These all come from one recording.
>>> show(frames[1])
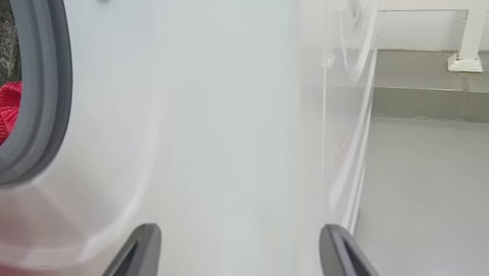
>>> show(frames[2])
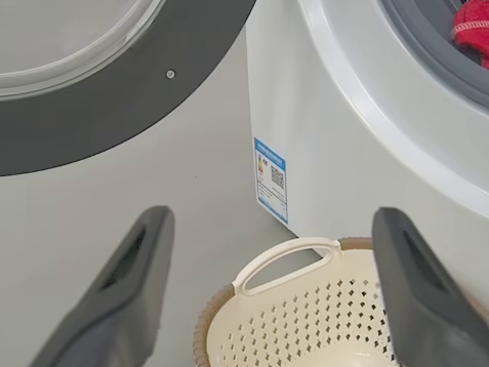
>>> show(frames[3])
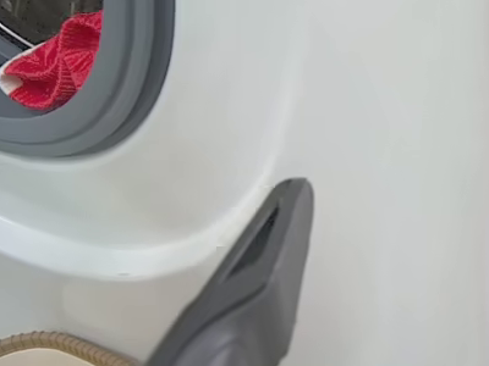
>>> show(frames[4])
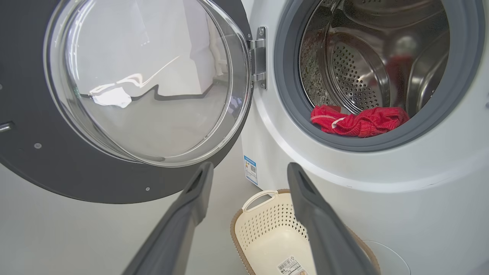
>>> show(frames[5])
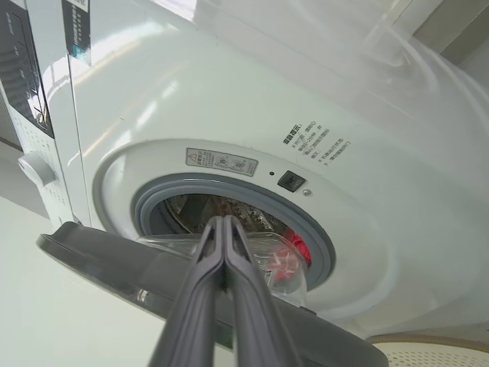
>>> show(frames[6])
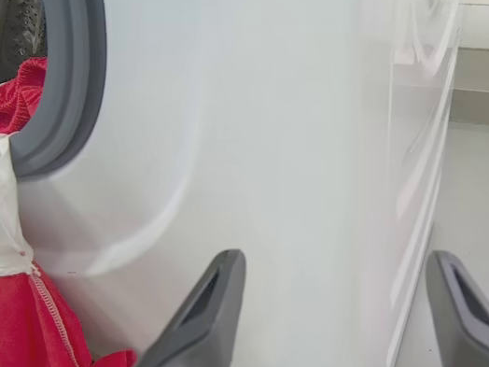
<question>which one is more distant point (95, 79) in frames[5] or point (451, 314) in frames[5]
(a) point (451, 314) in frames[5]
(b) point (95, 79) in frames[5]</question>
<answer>(a)</answer>
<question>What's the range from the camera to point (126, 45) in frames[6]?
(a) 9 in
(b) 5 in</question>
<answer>(a)</answer>
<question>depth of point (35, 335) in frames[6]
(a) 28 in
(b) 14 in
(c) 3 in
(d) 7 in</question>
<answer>(b)</answer>
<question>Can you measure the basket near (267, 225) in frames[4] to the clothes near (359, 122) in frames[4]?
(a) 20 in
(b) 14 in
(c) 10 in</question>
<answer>(b)</answer>
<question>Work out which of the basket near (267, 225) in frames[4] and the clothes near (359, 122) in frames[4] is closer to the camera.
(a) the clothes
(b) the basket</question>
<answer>(a)</answer>
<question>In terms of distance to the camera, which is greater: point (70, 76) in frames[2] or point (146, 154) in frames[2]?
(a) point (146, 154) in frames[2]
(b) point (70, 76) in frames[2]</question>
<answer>(a)</answer>
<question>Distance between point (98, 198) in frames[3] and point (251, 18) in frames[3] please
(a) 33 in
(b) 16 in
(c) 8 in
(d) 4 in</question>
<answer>(c)</answer>
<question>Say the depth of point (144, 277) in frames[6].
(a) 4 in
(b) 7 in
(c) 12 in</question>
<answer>(c)</answer>
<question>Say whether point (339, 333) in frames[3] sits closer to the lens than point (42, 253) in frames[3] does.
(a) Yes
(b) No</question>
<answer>(a)</answer>
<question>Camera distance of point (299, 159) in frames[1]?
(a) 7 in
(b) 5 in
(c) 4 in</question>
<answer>(a)</answer>
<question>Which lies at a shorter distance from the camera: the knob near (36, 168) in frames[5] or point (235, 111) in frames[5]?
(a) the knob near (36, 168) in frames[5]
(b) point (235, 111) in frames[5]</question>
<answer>(b)</answer>
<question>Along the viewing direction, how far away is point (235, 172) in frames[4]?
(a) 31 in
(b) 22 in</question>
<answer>(a)</answer>
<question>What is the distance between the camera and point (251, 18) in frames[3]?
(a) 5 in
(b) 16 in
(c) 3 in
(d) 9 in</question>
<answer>(d)</answer>
